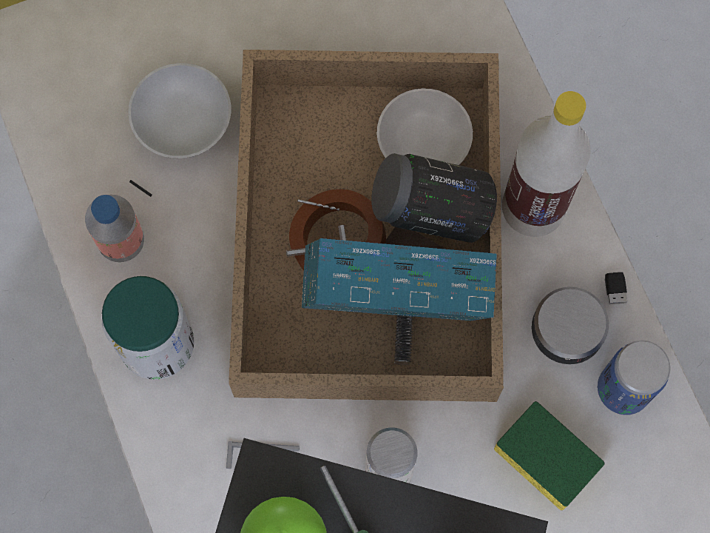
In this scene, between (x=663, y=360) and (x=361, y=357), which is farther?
(x=361, y=357)

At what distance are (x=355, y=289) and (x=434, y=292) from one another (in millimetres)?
87

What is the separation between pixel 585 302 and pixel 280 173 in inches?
15.41

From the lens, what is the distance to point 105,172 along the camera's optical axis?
1701 millimetres

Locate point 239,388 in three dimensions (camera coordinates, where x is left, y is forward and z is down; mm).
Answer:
(128, 1571, 135)

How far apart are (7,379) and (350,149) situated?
86.1 cm

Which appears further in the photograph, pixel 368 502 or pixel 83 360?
pixel 83 360

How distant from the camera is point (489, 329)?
5.194 ft

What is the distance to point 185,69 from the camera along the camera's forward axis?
5.611 feet

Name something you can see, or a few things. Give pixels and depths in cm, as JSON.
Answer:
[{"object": "plug", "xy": [616, 288], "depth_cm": 164.7}, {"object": "can", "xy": [569, 325], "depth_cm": 161.0}]

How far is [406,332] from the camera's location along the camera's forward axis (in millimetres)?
1614

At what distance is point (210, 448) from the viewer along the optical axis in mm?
1603

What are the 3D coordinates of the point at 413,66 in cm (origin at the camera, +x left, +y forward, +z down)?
(-6.9, 167.5, -23.5)

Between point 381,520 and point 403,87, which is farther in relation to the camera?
point 403,87

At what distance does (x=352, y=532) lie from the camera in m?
1.279

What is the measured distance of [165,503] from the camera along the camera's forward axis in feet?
5.201

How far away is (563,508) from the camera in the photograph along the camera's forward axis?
1.564 m

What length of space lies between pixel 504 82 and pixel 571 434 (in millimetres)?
447
